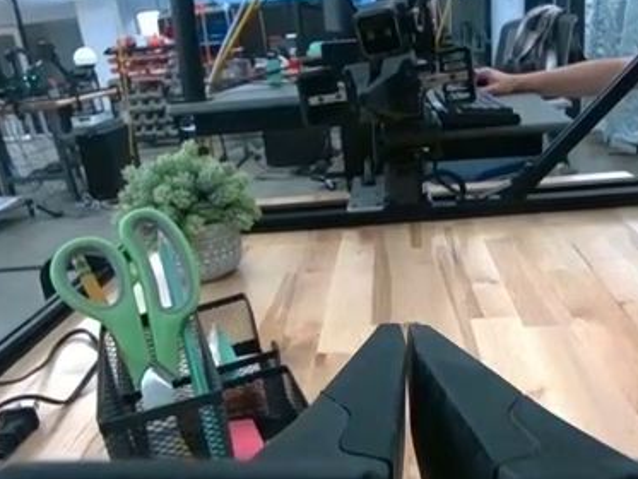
point (537, 327) range from camera: 45.8cm.
nearer of point (522, 406) and point (55, 118): Point (522, 406).
depth at point (274, 271): 61.6cm.
closer to camera (point (2, 125) vs point (587, 254)): Point (587, 254).
range point (55, 118) to point (522, 406): 414.8cm.
